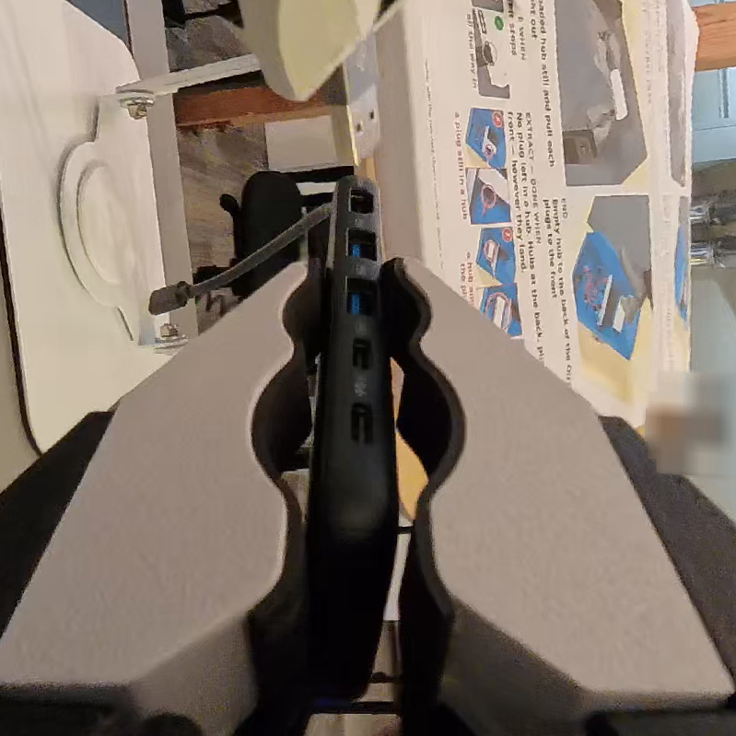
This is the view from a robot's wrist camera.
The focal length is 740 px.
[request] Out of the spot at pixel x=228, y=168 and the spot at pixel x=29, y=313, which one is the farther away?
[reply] the spot at pixel x=228, y=168
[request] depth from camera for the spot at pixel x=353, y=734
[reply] approximately 187.3 inches
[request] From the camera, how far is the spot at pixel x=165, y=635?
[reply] approximately 2.7 inches
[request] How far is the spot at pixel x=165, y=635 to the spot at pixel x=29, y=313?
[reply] approximately 11.3 inches
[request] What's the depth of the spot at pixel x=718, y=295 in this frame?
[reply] approximately 173.2 inches
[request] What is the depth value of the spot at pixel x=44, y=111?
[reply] approximately 13.5 inches
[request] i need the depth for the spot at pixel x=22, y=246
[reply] approximately 12.6 inches
